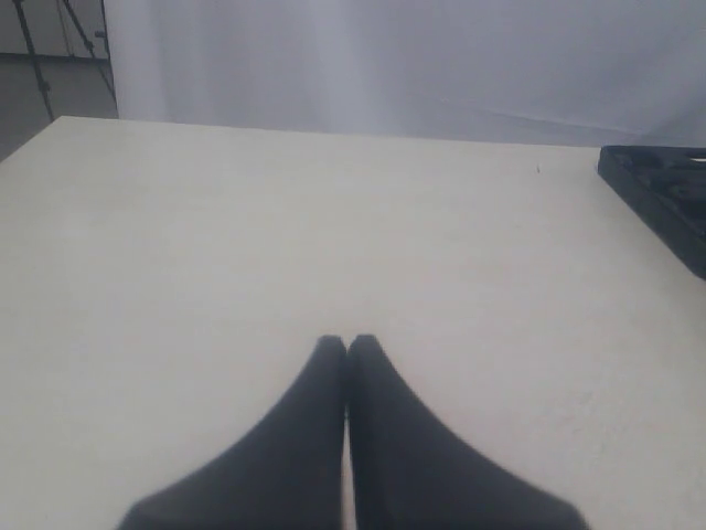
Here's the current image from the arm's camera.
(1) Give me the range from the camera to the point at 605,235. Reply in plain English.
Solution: About 19.1 inches from the camera.
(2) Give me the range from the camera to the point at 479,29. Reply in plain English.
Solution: About 35.4 inches from the camera.
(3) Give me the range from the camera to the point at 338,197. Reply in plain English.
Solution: About 21.0 inches from the camera.
